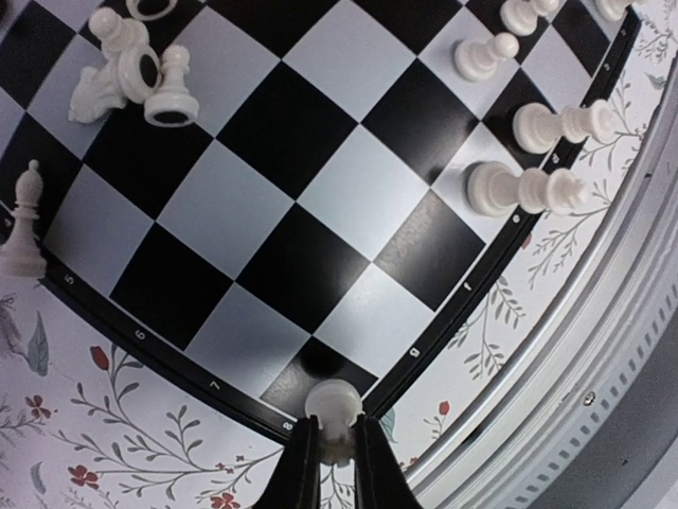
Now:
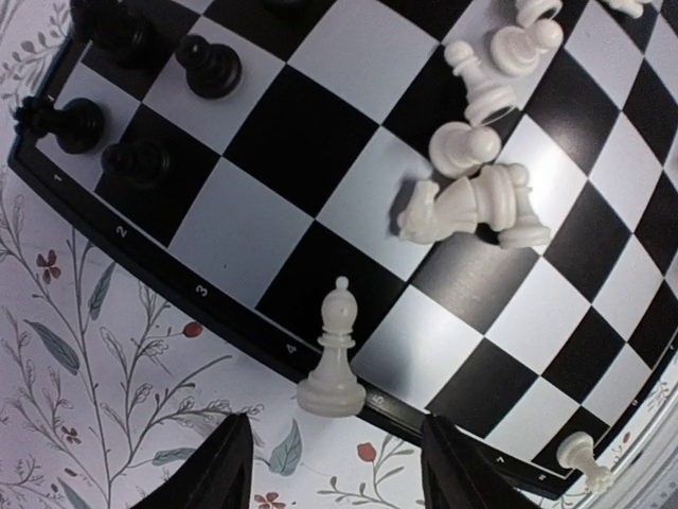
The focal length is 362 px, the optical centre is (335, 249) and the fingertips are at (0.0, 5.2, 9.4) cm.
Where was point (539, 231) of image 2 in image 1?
[177, 96]
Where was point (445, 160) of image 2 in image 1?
[105, 48]
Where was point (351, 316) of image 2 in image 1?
[35, 192]
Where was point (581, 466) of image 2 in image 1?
[316, 414]
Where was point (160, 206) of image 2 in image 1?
out of view
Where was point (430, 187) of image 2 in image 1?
[91, 71]
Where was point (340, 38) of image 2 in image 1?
out of view
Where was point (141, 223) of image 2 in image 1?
out of view
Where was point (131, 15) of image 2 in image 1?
out of view
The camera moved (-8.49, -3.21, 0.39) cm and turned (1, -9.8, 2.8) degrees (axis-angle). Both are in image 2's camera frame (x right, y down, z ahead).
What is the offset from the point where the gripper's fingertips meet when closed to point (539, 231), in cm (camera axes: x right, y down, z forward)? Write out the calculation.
Match in image 1: (177, 96)
Lens distortion: too large to triangulate
Depth ≈ 8.6 cm
Right of the camera ≈ 5.4 cm
Down from the camera ≈ -0.5 cm
Offset = (right, down, depth) - fingertips = (5.4, -0.5, 8.6) - (0.0, 5.2, 9.4) = (5.4, -5.7, -0.8) cm
Between the fingers? no
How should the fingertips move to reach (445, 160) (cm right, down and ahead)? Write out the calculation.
Match in image 1: (105, 48)
Lens distortion: too large to triangulate
Depth ≈ 8.9 cm
Right of the camera ≈ 2.9 cm
Down from the camera ≈ -2.3 cm
Offset = (right, down, depth) - fingertips = (2.9, -2.3, 8.9) - (0.0, 5.2, 9.4) = (2.9, -7.5, -0.5) cm
Between the fingers? no
